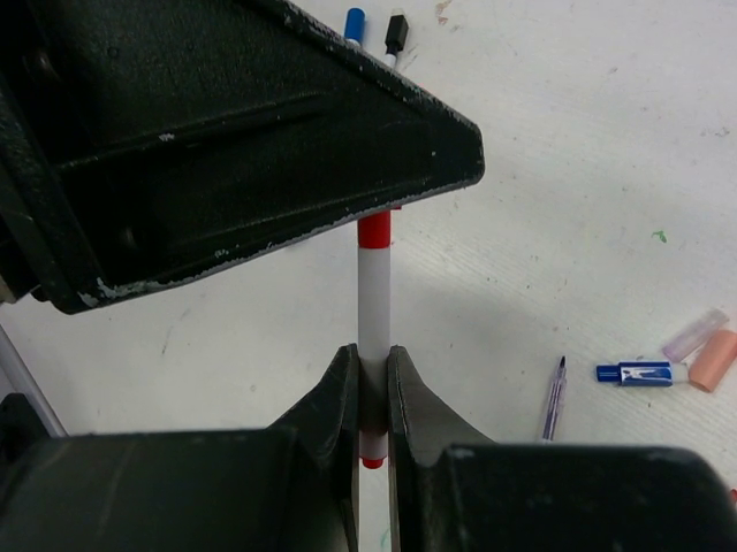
- closer to camera: the white pen @ 371,300 or the spot at pixel 584,442?
- Pretty sure it's the white pen @ 371,300.
- closer to camera: the spot at pixel 19,230 or the spot at pixel 366,275?
- Pretty sure it's the spot at pixel 19,230.
- closer to camera: the spot at pixel 500,421 or the spot at pixel 415,418?
- Pretty sure it's the spot at pixel 415,418.
- closer to camera: the spot at pixel 553,239 or the spot at pixel 195,116?
- Pretty sure it's the spot at pixel 195,116.
- So how far is the white pen @ 371,300 from the spot at pixel 19,230?
- I get 77 mm.
- Kindly provide the distance between the spot at pixel 553,239 and the spot at pixel 366,275.
- The distance is about 186 mm.
